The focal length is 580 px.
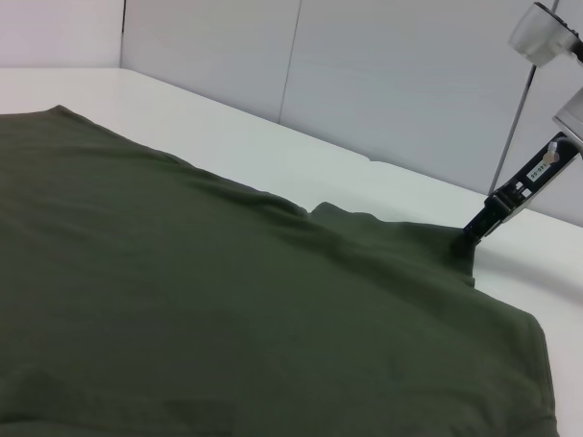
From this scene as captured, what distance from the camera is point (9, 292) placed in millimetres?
392

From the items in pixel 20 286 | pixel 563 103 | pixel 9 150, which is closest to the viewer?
pixel 20 286

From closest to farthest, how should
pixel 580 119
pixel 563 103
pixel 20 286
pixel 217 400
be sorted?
pixel 217 400
pixel 20 286
pixel 580 119
pixel 563 103

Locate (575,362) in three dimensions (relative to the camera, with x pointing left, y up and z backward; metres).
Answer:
(-0.216, -0.110, -0.450)

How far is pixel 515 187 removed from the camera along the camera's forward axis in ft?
1.85

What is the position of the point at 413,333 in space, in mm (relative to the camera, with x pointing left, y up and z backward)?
(-91, -87, -440)

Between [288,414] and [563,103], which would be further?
[563,103]

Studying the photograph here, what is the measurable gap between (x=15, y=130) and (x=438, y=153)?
56.6 centimetres

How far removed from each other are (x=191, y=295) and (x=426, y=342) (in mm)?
176

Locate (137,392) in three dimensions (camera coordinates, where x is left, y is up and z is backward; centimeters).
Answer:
(8.5, -9.6, -32.3)

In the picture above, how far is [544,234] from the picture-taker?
72.2 cm

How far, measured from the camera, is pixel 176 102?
996mm

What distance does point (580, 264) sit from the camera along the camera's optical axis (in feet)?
2.14

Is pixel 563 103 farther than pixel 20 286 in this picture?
Yes

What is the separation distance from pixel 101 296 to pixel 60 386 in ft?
0.32

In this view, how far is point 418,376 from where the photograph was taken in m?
0.39

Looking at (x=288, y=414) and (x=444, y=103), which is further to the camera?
(x=444, y=103)

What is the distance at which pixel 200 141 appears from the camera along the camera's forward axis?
81.1cm

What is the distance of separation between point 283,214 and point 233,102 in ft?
1.66

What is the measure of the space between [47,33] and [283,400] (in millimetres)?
890

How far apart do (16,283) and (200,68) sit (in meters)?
0.74

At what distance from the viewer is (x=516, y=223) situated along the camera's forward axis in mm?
747

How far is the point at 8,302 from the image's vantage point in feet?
1.25
